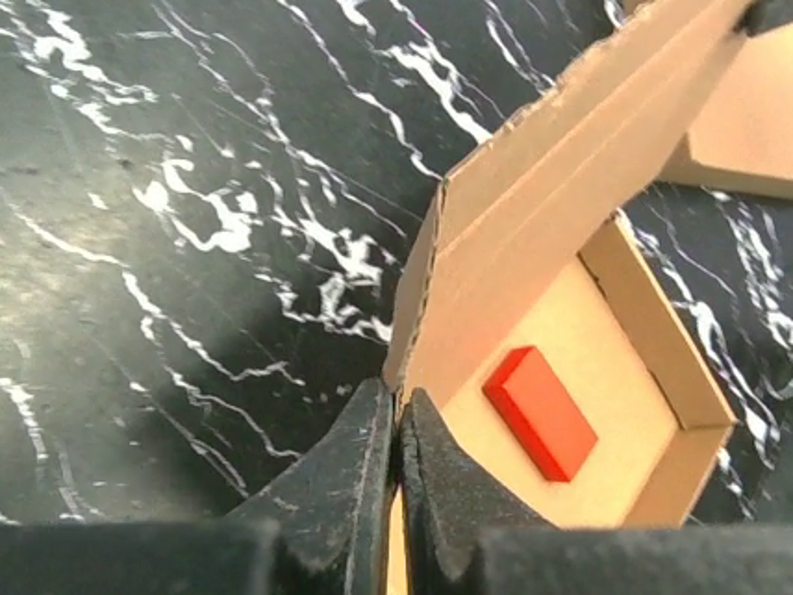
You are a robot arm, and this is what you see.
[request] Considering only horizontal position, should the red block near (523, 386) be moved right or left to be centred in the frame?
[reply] left
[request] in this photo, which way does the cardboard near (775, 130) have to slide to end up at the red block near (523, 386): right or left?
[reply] left
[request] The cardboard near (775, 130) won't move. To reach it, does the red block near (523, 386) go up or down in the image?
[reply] up
